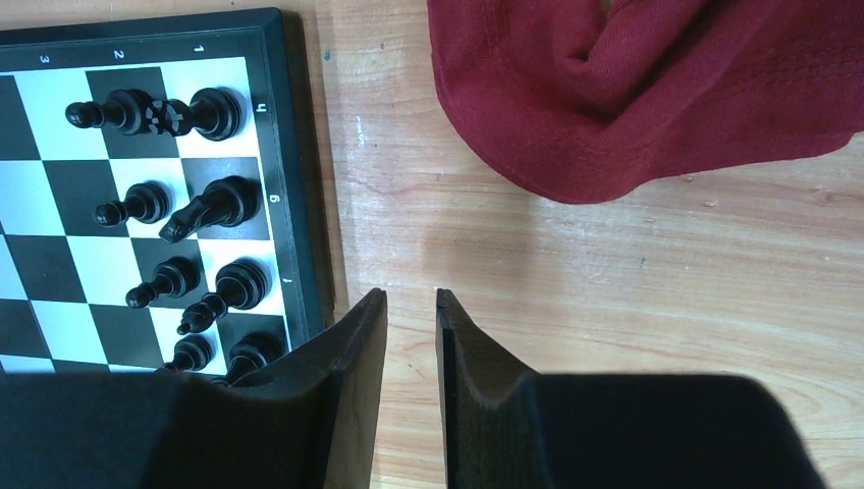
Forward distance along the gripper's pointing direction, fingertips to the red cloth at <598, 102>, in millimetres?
19 millimetres
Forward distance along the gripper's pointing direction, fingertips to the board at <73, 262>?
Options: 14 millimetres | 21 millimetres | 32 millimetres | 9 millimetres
32 millimetres
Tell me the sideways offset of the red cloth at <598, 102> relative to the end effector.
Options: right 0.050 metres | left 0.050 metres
right 0.050 metres
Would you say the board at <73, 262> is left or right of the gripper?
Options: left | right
left
